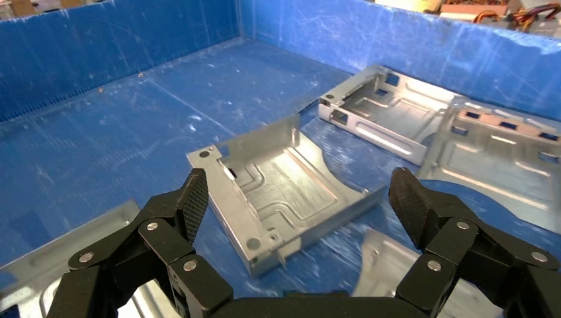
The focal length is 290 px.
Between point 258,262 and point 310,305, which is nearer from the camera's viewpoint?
point 310,305

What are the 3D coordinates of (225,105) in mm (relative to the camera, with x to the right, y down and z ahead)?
(-63, -64, 326)

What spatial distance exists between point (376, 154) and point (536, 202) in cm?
12.4

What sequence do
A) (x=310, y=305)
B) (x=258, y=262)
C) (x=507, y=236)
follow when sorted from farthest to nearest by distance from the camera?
(x=258, y=262), (x=507, y=236), (x=310, y=305)

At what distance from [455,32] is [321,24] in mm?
162

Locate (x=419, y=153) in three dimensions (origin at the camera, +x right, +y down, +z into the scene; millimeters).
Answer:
(119, -8, 247)

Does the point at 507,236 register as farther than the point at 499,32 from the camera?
No

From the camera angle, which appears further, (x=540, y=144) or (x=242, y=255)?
(x=540, y=144)

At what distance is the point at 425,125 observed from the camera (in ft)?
0.97

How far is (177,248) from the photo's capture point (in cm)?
9.2

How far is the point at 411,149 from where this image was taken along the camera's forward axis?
251mm

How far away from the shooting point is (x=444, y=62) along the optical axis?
12.49 inches

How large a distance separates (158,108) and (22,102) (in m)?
0.15

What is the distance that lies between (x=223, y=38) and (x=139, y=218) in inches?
16.56

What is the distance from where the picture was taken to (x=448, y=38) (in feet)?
0.99

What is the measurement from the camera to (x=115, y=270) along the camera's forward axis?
94 mm

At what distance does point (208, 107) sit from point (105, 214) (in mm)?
167

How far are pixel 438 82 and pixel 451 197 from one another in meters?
0.26

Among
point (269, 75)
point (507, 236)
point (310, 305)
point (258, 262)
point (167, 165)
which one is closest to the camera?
point (310, 305)

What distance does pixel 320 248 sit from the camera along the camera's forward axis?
0.19 metres

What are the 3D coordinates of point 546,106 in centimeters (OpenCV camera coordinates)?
(25.9, -5.4, 27.9)

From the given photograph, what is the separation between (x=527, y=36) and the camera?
262 mm

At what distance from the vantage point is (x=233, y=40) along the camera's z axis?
47.0 cm
